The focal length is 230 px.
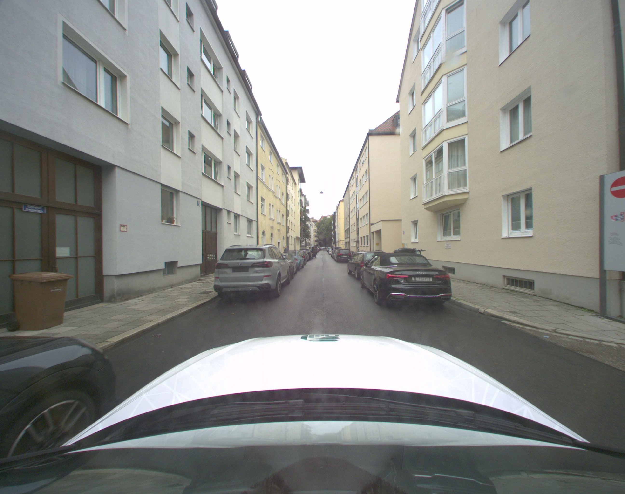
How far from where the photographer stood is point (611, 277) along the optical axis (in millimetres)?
4792

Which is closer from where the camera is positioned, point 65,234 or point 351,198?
point 65,234

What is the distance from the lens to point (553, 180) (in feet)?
19.3

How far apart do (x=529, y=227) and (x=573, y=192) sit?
1.55 metres

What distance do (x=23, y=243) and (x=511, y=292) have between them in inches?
476

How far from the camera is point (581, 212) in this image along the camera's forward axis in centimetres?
524

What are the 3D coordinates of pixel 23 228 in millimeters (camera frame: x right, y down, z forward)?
(-6113, -344, 4864)

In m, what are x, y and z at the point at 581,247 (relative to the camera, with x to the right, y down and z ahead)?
(6.00, 0.05, 5.30)

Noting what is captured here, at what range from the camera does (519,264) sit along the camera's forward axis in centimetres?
697

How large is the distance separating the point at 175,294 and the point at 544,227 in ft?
36.0

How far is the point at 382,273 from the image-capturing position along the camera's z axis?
587cm

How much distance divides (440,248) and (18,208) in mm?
13955

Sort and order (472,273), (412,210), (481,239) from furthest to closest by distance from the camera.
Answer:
1. (412,210)
2. (472,273)
3. (481,239)

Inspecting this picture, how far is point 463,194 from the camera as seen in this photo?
30.8 ft

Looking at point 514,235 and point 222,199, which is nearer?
point 514,235

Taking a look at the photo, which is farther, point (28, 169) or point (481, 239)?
point (481, 239)

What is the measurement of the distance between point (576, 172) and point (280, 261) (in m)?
8.31

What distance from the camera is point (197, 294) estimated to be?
7974 mm

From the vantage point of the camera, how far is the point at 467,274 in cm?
946

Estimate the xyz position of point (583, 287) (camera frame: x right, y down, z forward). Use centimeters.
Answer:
(595, 92, 521)

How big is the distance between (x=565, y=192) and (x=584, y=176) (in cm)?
52

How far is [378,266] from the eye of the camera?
22.5ft

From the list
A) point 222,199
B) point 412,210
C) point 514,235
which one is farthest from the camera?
point 412,210
